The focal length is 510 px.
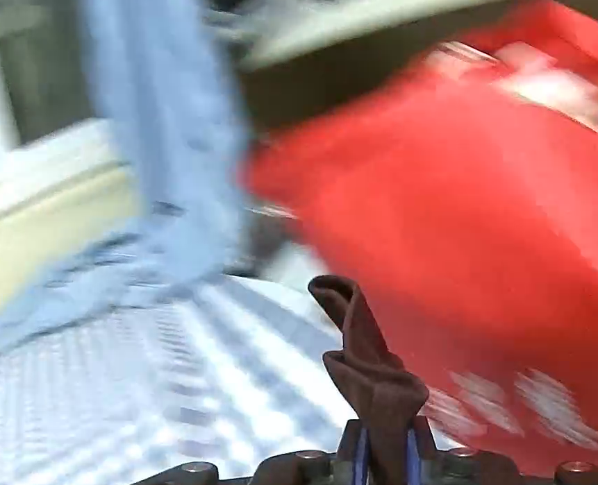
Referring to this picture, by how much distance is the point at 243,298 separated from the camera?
71.6 cm

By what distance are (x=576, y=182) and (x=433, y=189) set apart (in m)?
0.077

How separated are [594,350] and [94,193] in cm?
110.9

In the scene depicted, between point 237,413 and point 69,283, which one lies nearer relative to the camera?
point 237,413

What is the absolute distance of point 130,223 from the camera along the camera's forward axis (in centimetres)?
102.0

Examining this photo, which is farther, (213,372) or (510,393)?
(213,372)

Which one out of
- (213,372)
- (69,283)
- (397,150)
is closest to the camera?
(397,150)

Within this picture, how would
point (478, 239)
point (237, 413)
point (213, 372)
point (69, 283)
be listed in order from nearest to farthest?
point (478, 239) → point (237, 413) → point (213, 372) → point (69, 283)

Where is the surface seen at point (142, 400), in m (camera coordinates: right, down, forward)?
(-0.182, 0.170, 0.551)

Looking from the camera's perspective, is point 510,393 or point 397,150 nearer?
point 510,393

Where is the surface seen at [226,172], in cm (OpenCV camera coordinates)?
(-12.7, -12.2, 89.3)

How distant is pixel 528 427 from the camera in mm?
243

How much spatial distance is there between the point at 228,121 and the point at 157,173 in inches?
6.69

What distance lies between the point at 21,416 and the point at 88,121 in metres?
0.748

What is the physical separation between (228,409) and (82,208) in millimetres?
794

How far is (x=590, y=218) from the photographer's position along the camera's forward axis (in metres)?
0.188

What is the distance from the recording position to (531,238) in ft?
0.681

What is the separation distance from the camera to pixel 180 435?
1.471 ft

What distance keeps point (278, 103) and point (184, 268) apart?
0.404 m

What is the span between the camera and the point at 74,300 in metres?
0.933

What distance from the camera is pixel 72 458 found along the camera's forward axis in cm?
47.6

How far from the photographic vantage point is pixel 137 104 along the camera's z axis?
912 mm

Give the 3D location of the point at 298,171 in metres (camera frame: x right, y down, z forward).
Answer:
(-0.001, -0.049, 0.354)
